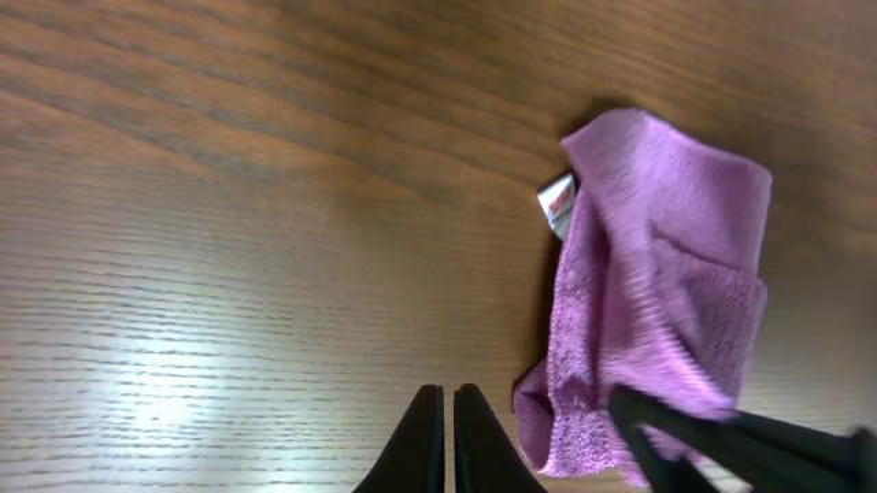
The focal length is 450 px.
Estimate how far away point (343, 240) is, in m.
0.197
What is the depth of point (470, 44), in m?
0.200
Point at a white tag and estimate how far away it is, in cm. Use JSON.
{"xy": [558, 193], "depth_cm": 22.5}
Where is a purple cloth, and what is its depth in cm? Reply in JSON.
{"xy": [662, 293], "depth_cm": 20.1}
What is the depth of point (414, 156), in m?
0.201
